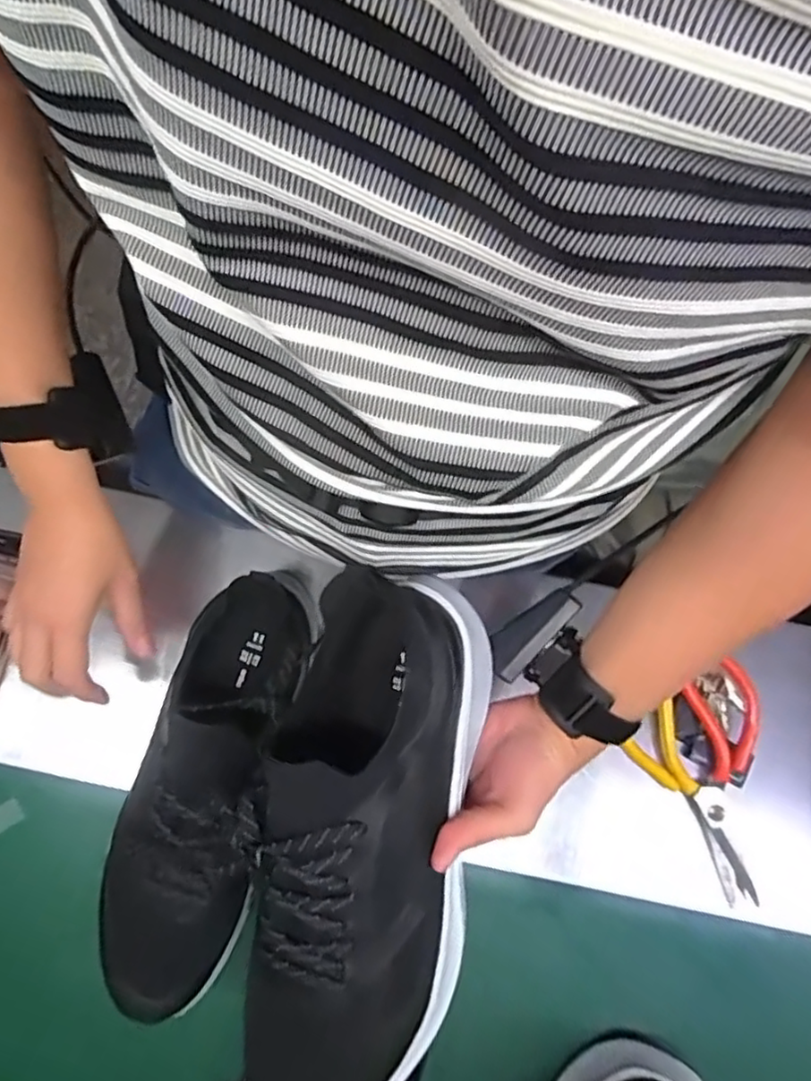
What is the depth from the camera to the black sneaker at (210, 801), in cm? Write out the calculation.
Edge pixels: (256, 573), (141, 1022)
Actual size across the view ≈ 31.4 cm
Apparent size = √((256 - 141)² + (1022 - 573)²) = 463 px
Focal length ≈ 650 px
Distance from the camera = focal length × actual size / apparent size = 650 × 31.4 / 463 = 44.1 cm
